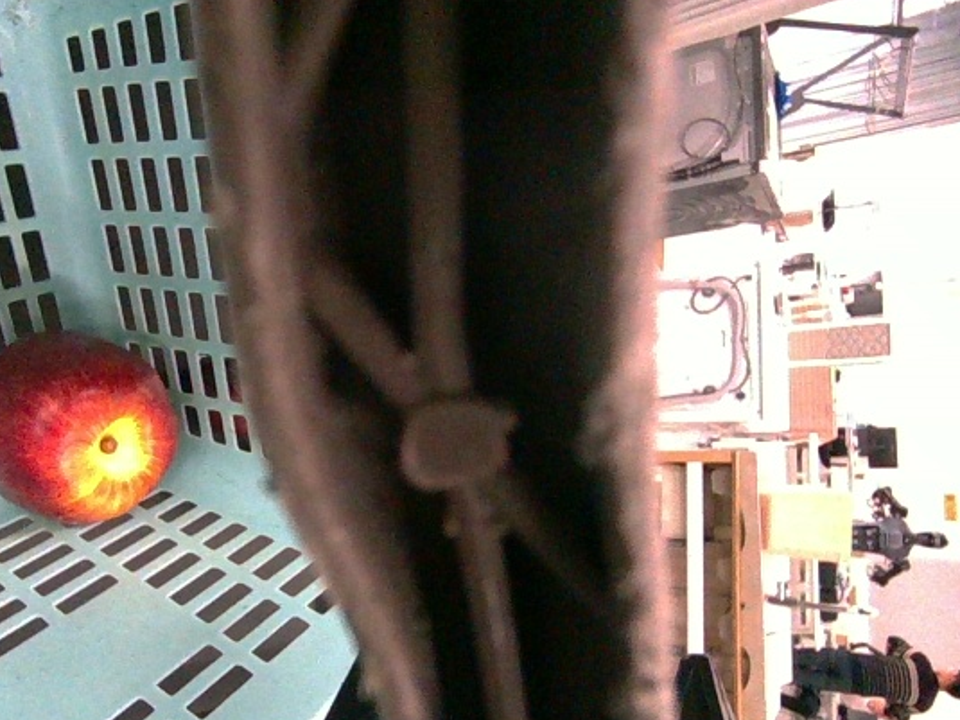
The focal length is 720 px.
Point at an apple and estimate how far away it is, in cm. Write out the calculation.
Pixel: (69, 426)
Opposite edges: (29, 508), (111, 343)
Apparent size = √((111 − 29)² + (508 − 343)²) = 184 px
Actual size ≈ 7.4 cm
Depth = focal length × actual size ÷ apparent size = 720 × 7.4 ÷ 184 = 29.0 cm
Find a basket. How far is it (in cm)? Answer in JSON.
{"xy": [47, 677], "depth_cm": 24.1}
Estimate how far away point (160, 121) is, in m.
0.273
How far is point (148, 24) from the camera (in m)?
0.261
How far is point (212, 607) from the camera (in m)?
0.267
